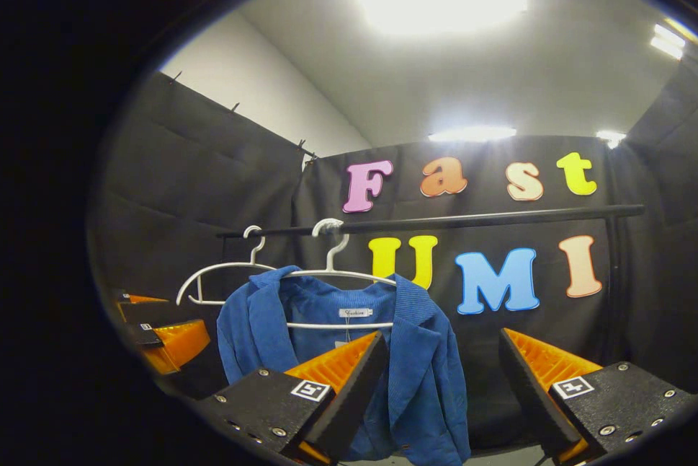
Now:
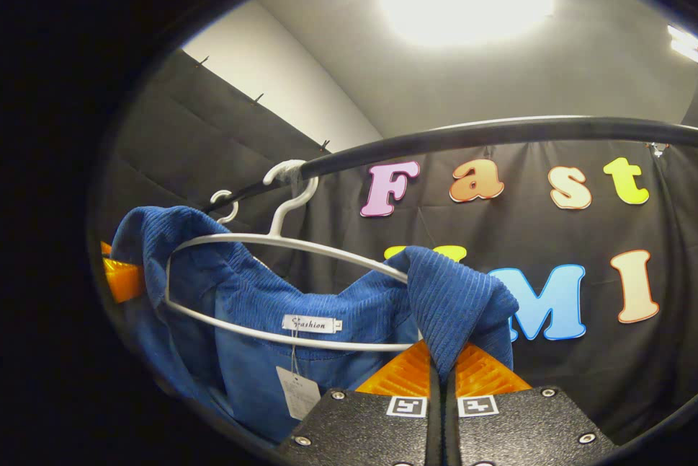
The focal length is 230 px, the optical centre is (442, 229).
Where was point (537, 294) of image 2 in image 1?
[497, 273]
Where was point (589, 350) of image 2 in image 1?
[544, 320]
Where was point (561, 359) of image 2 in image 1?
[521, 325]
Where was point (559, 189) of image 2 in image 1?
[514, 183]
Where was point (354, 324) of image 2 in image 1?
[378, 310]
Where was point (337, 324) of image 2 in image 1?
[370, 311]
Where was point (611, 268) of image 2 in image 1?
[560, 251]
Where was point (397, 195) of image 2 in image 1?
[375, 192]
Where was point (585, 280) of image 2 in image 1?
[537, 261]
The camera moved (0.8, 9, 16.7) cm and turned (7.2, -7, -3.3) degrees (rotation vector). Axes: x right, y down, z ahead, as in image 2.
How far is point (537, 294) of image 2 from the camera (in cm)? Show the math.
In image 1: (497, 273)
Lens distortion: too large to triangulate
Estimated depth ≈ 69.1 cm
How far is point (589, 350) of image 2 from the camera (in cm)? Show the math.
In image 1: (544, 320)
Lens distortion: too large to triangulate
Estimated depth ≈ 53.4 cm
